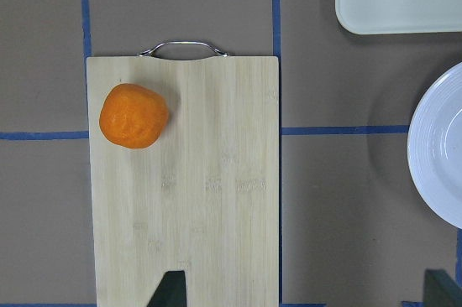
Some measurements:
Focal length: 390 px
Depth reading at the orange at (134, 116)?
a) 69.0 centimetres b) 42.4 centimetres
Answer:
b
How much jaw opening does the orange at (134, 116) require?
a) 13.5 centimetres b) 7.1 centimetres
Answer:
b
